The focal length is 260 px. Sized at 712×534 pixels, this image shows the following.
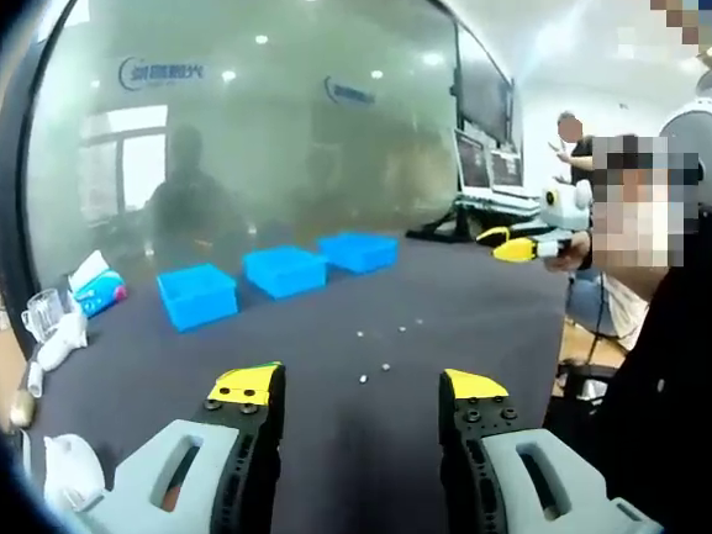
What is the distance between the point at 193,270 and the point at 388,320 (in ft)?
1.237

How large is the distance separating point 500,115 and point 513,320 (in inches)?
41.08

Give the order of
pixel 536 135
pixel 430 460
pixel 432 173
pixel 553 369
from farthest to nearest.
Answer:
pixel 536 135 → pixel 432 173 → pixel 553 369 → pixel 430 460

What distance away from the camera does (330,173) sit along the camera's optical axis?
80.5 cm

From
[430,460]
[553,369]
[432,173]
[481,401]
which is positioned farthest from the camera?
[432,173]

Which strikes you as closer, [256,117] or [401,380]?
[401,380]

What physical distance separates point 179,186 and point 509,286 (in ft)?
2.497

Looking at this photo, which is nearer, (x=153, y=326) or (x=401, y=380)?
(x=401, y=380)

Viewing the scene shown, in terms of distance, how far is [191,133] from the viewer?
1.586ft

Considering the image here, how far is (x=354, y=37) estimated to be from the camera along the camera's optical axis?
0.703 m

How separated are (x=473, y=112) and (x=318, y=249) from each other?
68.5 centimetres

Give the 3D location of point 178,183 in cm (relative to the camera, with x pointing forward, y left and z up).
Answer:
(49.7, 42.7, 19.6)

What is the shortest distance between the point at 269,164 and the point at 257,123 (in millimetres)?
124

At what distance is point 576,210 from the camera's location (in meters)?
0.272

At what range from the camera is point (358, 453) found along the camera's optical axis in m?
0.161

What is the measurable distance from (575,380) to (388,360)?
16.11 inches

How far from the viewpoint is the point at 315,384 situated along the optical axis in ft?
0.790

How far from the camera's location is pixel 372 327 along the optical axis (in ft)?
1.138

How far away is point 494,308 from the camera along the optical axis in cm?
37.2

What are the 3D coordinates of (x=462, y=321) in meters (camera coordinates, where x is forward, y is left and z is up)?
(0.347, -0.151, -0.078)

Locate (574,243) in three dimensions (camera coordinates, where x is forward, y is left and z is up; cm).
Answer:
(28.3, -31.9, 3.2)

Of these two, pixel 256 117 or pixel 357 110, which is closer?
pixel 256 117

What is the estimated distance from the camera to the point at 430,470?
140 millimetres
